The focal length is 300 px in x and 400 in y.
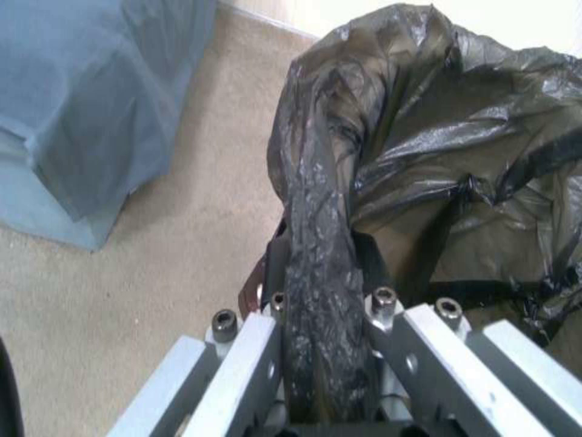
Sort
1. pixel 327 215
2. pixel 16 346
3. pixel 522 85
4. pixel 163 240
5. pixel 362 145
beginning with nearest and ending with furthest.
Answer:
pixel 327 215
pixel 362 145
pixel 522 85
pixel 16 346
pixel 163 240

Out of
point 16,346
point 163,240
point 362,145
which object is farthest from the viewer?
point 163,240

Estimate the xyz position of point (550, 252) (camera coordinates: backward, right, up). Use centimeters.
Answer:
(-19.1, 17.1, -1.6)

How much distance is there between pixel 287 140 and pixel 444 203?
11.6cm

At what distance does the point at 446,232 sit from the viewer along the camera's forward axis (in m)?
0.195

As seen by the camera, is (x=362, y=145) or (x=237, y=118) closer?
(x=362, y=145)

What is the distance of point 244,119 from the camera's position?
72.3 cm

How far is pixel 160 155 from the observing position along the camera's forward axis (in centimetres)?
44.8

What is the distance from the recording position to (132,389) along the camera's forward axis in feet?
1.386

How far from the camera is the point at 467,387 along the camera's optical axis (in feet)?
0.212

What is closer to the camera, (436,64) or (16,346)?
(436,64)

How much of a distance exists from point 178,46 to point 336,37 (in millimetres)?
422

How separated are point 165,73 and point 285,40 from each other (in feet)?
1.905

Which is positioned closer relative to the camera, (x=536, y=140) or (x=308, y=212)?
(x=308, y=212)

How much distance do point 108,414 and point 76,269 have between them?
0.186 meters

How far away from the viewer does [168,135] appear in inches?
17.96

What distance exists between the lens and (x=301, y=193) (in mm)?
114

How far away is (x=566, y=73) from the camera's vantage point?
0.559 feet

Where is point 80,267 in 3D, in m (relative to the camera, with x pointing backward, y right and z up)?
(-0.481, -0.339, -0.058)

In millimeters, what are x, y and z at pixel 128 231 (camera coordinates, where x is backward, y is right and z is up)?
(-527, -285, -15)

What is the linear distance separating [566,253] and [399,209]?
0.359ft

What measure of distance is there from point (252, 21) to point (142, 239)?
0.660 metres

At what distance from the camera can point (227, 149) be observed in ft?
2.195
